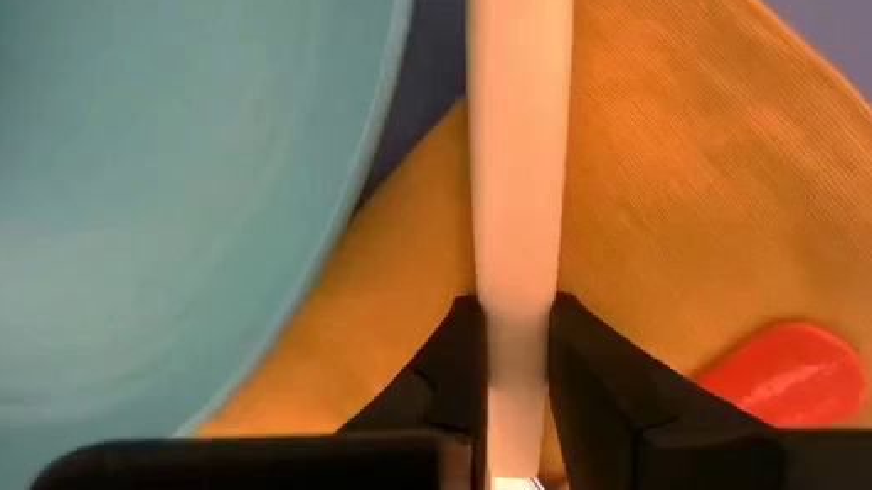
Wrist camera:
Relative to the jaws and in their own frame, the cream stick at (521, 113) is 1 mm to the right, 40 mm up and 2 mm back.
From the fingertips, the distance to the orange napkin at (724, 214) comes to 45 mm.
